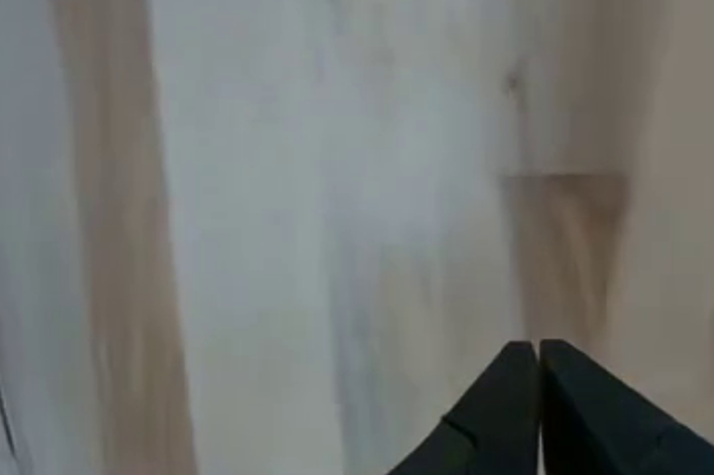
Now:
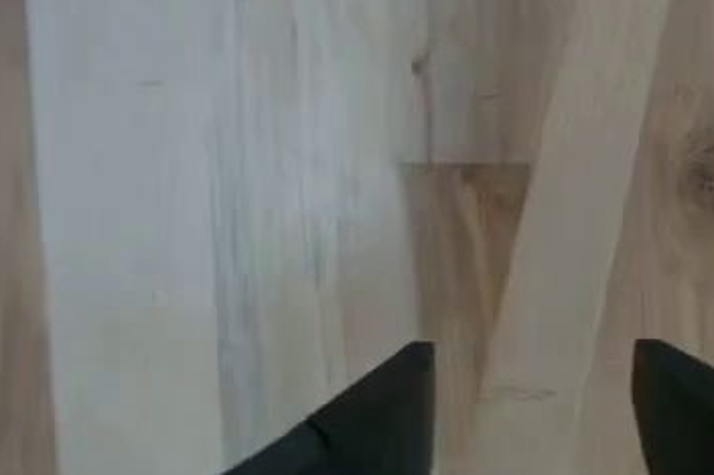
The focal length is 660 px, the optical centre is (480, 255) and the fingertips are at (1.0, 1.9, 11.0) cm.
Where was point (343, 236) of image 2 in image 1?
[448, 249]
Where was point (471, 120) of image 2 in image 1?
[568, 132]
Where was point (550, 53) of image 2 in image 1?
[644, 60]
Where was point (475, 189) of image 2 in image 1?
[576, 199]
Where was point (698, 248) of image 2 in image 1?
out of view
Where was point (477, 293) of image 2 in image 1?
[582, 301]
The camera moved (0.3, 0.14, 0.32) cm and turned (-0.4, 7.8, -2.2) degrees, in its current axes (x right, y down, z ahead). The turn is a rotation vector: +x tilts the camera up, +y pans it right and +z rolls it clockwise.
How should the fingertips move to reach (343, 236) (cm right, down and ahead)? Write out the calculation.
Match in image 1: (448, 249)
Lens distortion: small
With the camera's turn undone = (448, 249) rotated by (0.4, -7.8, 2.2) degrees = (357, 241)
Shift in x = 357 - 343 = 14 px
Pixels from centre = 357 - 480 = -123 px
Depth = (focal length * move right - pixels from centre * move ahead) / shift = (660 * 0.3 - (-123) * 0.32) / 14 = (198 - (-39.36)) / 14 = 237.36 / 14 = 17.0 cm
Right of the camera = (x - centre x) * depth / focal length = (343 - 480) * 17.0 / 660 = -3.5 cm
Down from the camera = (y - centre y) * depth / focal length = (236 - 255) * 17.0 / 660 = -0.5 cm
From the fingertips = (right, down, depth) - fingertips = (-3.5, -0.5, 17.0) - (1.0, 1.9, 11.0) = (-4.5, -2.4, 6.0) cm
Between the fingers? no
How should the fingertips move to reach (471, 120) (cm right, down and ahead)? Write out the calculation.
Match in image 1: (568, 132)
Lens distortion: small, but there's too little parallax to triangulate reliably
Depth: about 16.4 cm
Right of the camera = (x - centre x) * depth / focal length = (471 - 480) * 16.4 / 660 = -0.2 cm
Down from the camera = (y - centre y) * depth / focal length = (120 - 255) * 16.4 / 660 = -3.4 cm
From the fingertips = (right, down, depth) - fingertips = (-0.2, -3.4, 16.4) - (1.0, 1.9, 11.0) = (-1.2, -5.3, 5.4) cm
Between the fingers? no
